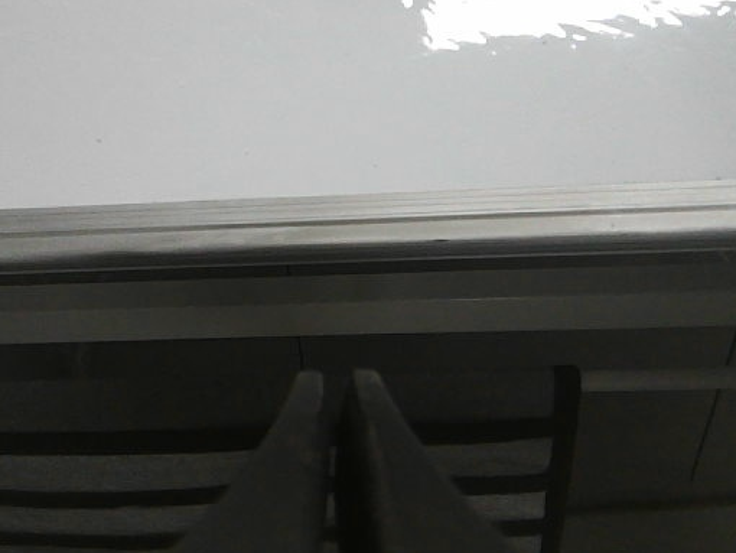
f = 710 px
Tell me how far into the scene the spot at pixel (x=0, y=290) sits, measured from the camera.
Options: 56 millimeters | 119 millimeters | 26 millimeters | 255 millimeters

255 millimeters

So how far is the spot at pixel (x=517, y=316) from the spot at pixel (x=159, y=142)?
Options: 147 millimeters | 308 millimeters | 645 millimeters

147 millimeters

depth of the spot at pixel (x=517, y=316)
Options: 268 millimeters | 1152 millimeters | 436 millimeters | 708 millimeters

268 millimeters

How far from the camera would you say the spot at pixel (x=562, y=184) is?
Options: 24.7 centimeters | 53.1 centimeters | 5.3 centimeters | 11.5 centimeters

24.7 centimeters

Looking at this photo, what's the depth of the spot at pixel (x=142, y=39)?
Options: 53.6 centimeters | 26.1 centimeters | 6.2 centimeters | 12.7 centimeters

26.1 centimeters

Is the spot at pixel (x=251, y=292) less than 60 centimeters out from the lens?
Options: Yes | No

Yes

